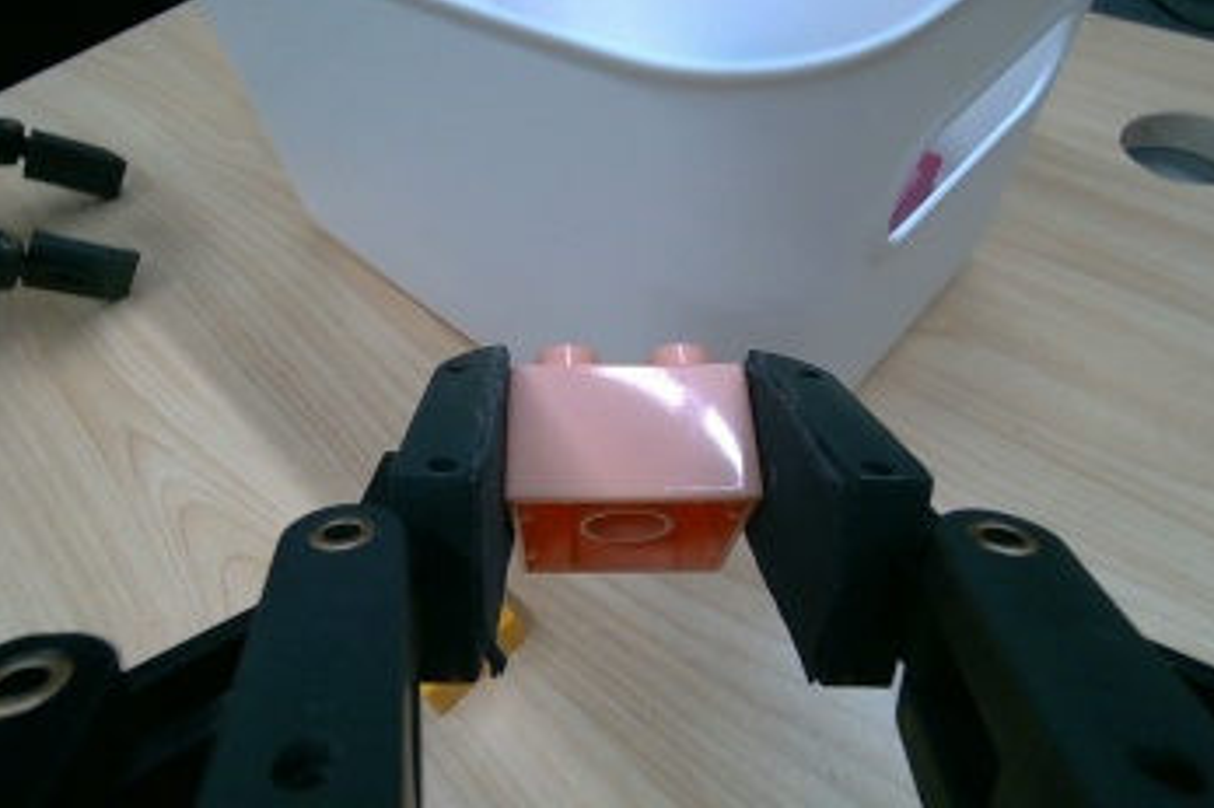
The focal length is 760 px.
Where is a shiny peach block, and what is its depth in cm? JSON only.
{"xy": [631, 449], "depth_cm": 9.8}
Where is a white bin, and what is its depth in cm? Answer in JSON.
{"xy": [607, 148], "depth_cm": 14.4}
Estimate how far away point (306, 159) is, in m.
0.28
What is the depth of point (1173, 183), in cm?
29.9
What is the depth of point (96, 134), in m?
0.42
